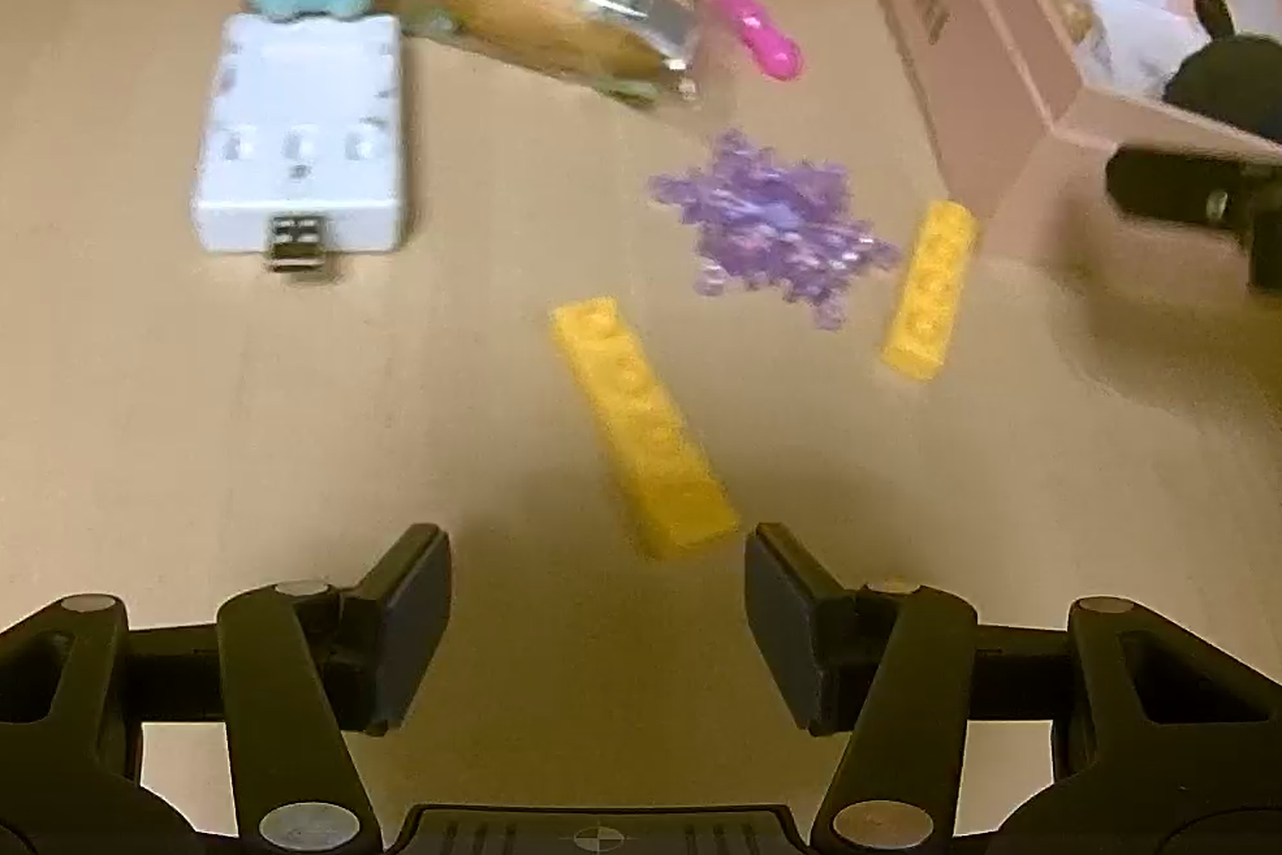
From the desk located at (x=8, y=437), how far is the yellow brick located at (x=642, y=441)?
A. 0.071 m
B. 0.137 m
B. 0.137 m
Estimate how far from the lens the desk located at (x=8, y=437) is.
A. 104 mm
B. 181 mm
B. 181 mm
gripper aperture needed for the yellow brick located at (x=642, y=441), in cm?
1.8 cm.
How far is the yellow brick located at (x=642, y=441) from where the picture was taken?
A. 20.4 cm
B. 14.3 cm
A. 20.4 cm
